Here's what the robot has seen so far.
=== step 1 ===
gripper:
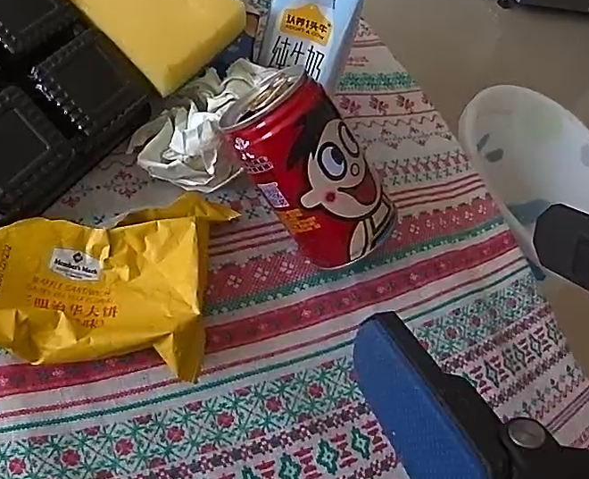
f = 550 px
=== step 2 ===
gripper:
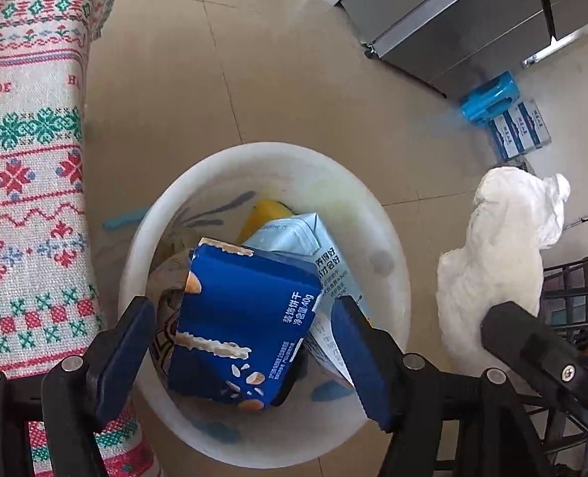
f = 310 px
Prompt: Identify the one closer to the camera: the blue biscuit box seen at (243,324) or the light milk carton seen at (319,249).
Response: The blue biscuit box.

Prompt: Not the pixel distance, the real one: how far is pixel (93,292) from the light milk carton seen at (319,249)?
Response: Roughly 11.9 cm.

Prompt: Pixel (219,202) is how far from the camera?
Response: Roughly 17.7 cm.

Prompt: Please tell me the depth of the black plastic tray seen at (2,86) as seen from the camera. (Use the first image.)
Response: Roughly 23.8 cm.

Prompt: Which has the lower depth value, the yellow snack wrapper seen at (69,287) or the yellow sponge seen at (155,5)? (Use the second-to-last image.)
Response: The yellow snack wrapper.

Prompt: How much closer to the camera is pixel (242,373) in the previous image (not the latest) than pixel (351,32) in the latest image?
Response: 82.0 cm.

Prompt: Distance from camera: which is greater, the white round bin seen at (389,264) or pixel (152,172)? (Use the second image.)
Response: Pixel (152,172).

